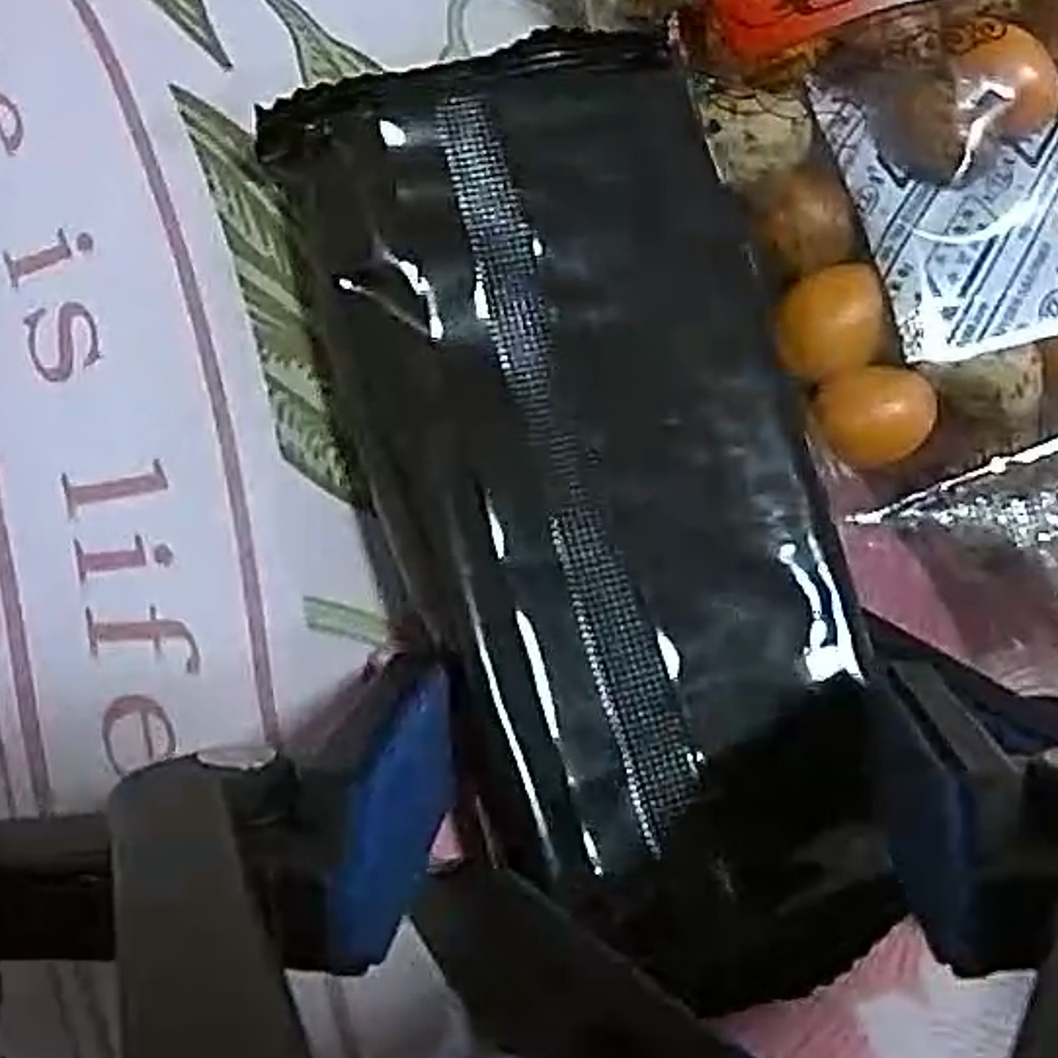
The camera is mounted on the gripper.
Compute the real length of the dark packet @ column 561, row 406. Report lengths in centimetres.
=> Roughly 11.3 centimetres at its longest.
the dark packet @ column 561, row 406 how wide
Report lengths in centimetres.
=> About 4.8 centimetres across.
